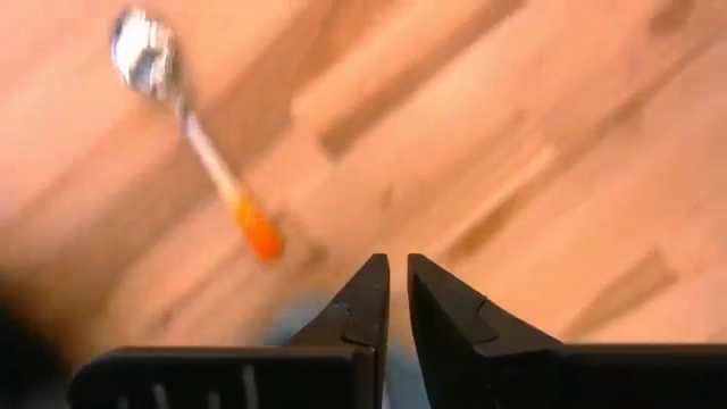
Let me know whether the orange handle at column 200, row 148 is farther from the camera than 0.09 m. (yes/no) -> Yes
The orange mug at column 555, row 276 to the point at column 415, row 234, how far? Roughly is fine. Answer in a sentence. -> The camera can't see the orange mug from here.
